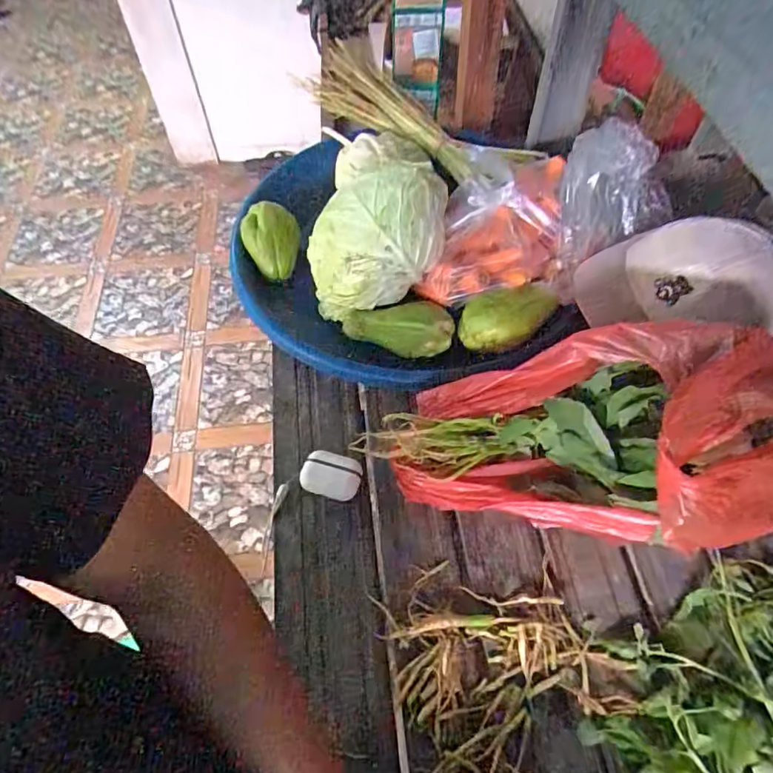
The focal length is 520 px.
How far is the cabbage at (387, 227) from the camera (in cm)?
63.2
